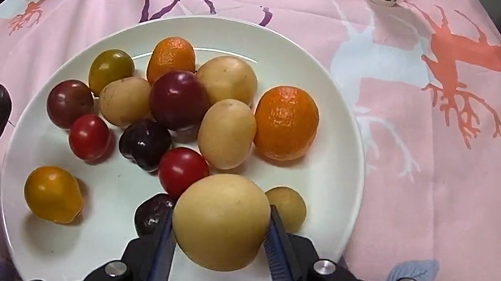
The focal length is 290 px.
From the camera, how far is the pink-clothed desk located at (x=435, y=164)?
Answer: 18.0 cm
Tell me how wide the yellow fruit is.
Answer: 3.5 cm
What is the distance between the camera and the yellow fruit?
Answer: 9.4 cm
